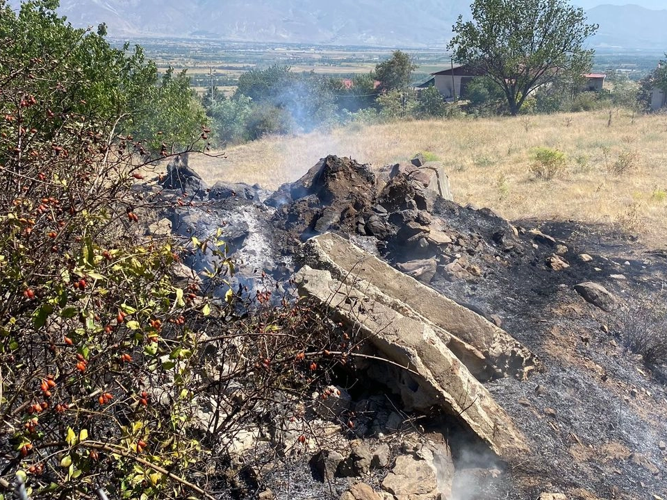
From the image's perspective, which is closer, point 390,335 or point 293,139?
point 390,335

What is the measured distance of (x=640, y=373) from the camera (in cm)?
570

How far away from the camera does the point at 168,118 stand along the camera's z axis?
13760 mm

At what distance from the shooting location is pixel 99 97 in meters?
9.07

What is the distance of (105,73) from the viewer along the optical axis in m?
10.6

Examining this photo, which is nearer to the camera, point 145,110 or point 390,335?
point 390,335

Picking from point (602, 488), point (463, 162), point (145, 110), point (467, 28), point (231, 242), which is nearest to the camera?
point (602, 488)

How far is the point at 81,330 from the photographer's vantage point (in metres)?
2.24

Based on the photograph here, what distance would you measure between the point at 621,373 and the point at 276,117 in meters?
25.3

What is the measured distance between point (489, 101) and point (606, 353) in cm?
3217

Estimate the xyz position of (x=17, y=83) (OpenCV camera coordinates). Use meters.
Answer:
(-3.47, -1.83, 6.02)

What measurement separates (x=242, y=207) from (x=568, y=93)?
31.6 metres

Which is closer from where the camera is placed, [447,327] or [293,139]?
[447,327]

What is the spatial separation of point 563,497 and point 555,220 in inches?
319

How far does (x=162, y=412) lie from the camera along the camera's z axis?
2938mm

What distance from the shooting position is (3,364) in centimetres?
231

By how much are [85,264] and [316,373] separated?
2861 millimetres

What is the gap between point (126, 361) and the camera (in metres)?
2.35

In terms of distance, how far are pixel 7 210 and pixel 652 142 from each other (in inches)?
831

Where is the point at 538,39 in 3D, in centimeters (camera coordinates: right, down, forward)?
(1139, -1172, 2947)

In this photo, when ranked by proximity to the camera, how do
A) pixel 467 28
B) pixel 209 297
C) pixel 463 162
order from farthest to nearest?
pixel 467 28 > pixel 463 162 > pixel 209 297

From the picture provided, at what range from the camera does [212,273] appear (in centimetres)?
320

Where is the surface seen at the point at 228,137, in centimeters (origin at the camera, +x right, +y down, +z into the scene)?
(-559, -601, 2880)
